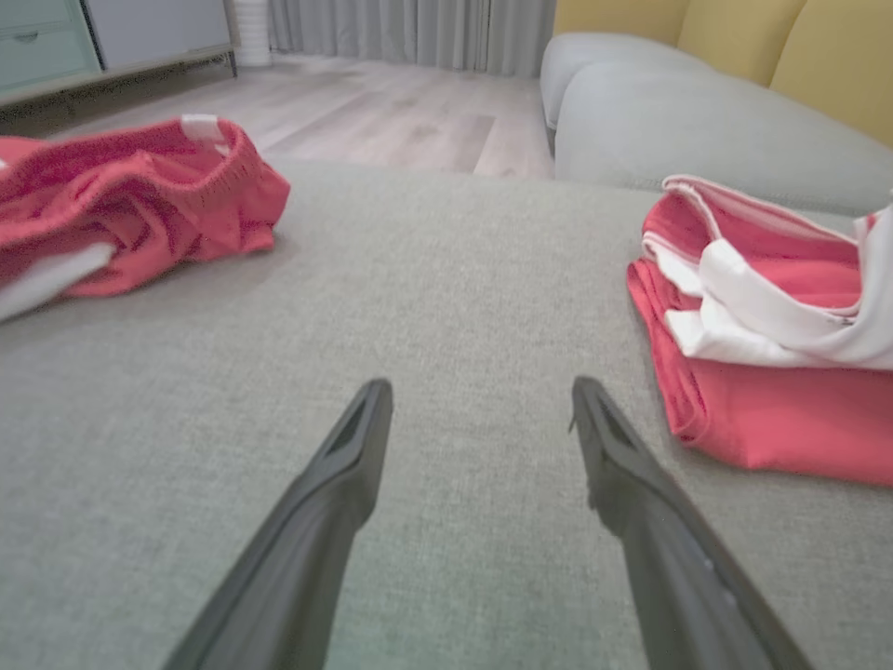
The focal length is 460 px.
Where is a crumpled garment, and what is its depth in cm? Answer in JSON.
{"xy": [71, 214], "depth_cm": 19.7}
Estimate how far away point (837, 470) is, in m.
0.159
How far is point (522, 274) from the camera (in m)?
0.251
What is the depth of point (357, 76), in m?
2.678
